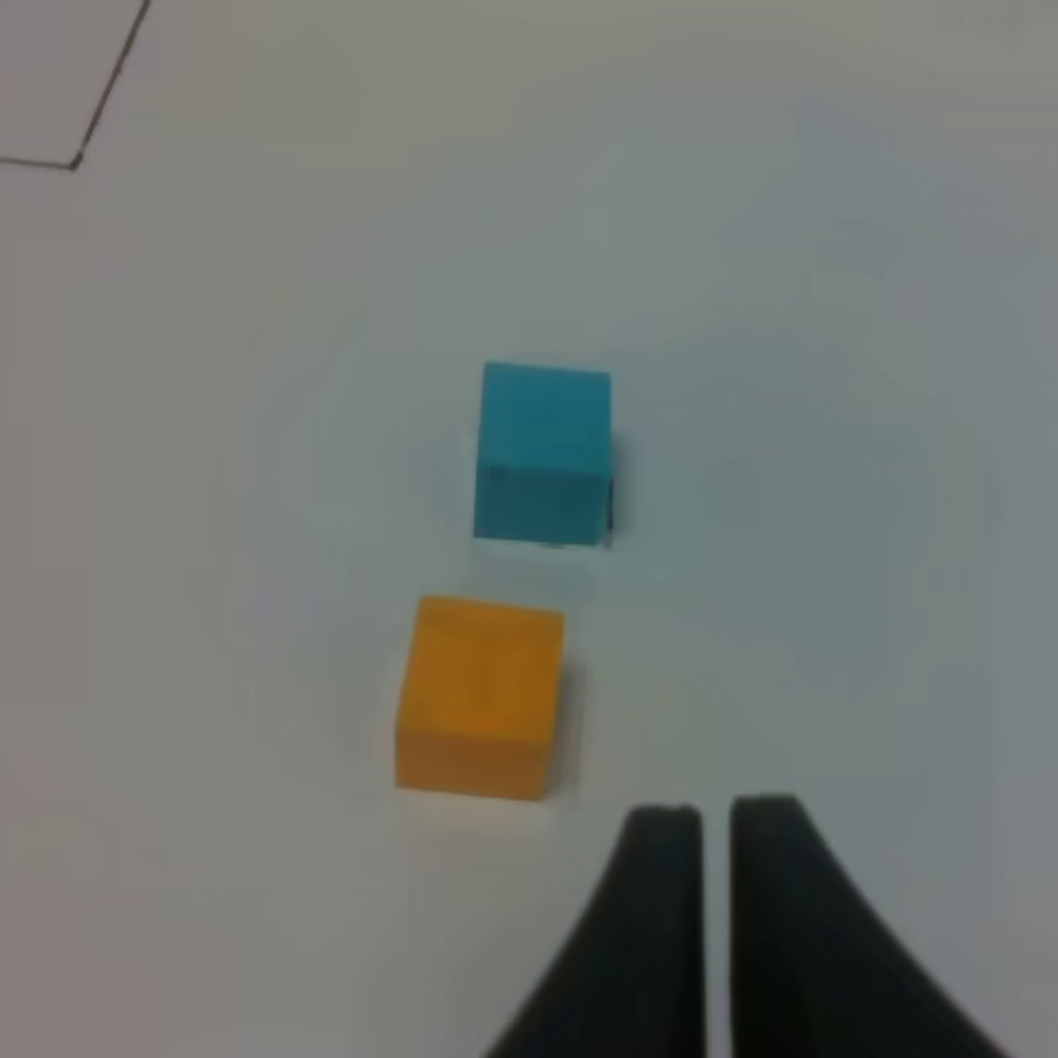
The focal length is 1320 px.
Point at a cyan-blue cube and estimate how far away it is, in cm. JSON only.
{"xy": [545, 430], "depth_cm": 40.0}
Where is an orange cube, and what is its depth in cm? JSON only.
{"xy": [474, 721], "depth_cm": 34.5}
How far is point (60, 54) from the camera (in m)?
0.53
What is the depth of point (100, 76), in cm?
52.5
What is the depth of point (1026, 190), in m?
0.56
